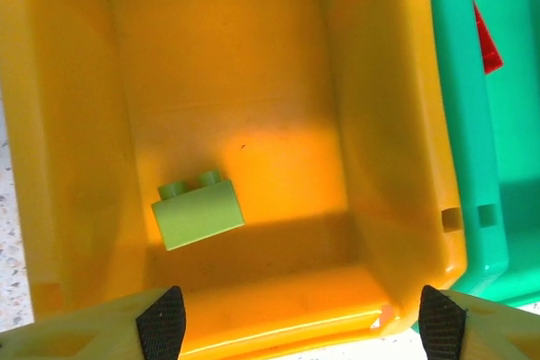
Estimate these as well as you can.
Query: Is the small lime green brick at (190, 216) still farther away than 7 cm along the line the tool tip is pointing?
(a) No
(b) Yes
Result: (a)
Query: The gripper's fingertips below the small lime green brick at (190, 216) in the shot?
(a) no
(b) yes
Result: (b)
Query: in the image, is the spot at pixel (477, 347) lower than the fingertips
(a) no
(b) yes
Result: (b)
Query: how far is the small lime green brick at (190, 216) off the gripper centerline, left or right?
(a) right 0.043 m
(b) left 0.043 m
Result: (b)
